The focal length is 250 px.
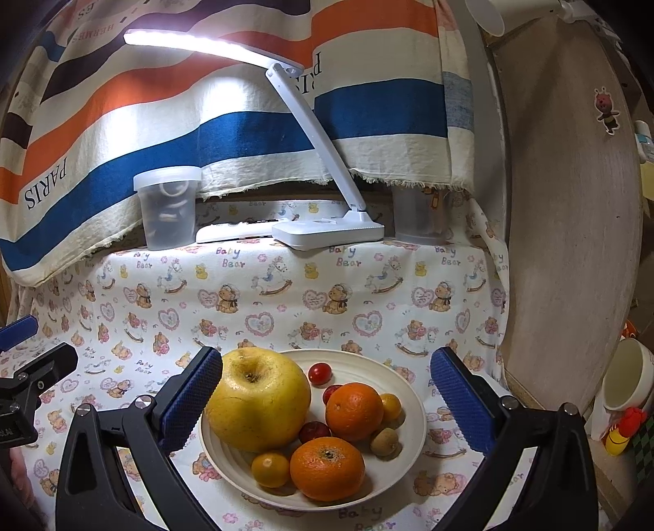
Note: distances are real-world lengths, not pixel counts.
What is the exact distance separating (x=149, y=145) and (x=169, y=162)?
4.8 centimetres

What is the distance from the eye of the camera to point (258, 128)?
11.55 inches

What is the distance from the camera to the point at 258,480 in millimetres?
126

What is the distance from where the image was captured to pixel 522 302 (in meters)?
0.247

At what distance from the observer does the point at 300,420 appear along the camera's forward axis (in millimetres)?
160

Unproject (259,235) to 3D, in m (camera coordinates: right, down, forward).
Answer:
(-0.091, -0.054, 0.328)

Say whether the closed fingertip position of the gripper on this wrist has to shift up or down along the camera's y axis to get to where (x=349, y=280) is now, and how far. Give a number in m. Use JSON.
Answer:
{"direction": "up", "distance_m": 0.031}

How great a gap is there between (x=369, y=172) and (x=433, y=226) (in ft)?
0.351

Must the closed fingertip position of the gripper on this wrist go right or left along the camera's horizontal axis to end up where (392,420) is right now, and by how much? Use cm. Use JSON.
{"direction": "right", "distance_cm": 5.7}

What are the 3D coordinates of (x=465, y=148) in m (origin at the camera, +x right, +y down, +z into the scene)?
(0.131, -0.120, 0.189)

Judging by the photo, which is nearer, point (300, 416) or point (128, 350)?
point (300, 416)

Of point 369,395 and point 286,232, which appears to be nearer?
point 369,395

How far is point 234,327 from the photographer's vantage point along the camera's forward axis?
297 millimetres

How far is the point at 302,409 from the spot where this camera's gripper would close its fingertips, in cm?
7.2

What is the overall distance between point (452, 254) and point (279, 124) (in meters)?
0.303

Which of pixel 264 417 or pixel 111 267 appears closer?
pixel 264 417

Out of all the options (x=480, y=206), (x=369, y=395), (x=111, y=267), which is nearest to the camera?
(x=369, y=395)

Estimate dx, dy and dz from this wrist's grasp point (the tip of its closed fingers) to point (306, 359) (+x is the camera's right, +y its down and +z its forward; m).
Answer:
(-0.025, 0.062, 0.152)

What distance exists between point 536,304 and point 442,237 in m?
0.154

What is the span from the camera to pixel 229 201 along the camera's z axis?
377 mm

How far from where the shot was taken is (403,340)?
0.954ft

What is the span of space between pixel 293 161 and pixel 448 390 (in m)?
0.362

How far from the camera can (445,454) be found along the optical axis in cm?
16.5

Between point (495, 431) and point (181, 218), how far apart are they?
1.190 feet

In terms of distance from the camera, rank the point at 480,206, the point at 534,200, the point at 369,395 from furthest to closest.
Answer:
the point at 480,206
the point at 534,200
the point at 369,395

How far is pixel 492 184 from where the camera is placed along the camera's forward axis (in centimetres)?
29.9

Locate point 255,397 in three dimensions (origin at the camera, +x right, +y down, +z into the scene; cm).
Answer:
(-4.8, 8.1, 14.8)
